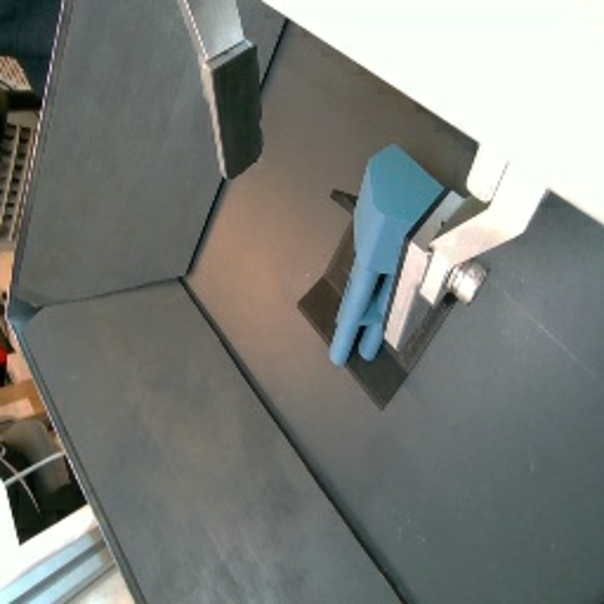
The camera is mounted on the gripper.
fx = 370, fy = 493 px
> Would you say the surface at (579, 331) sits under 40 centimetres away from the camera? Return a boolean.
true
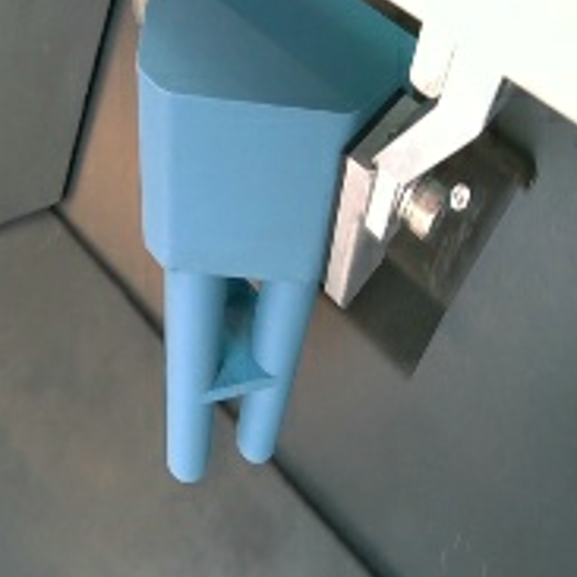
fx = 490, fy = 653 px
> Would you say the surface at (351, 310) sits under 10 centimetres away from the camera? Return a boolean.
false
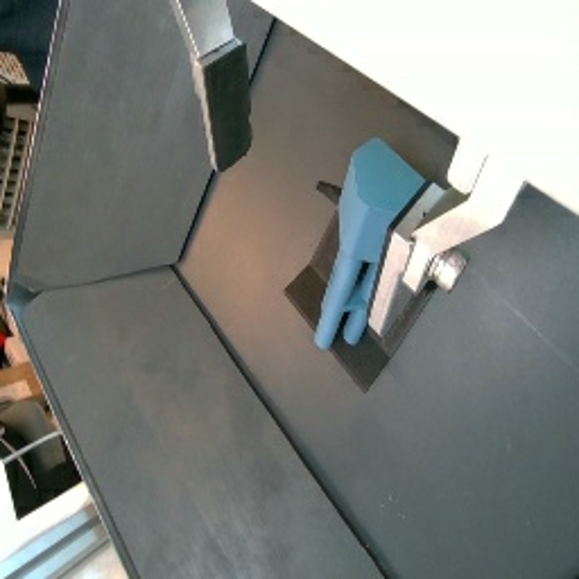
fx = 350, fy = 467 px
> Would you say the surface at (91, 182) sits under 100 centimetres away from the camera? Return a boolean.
true
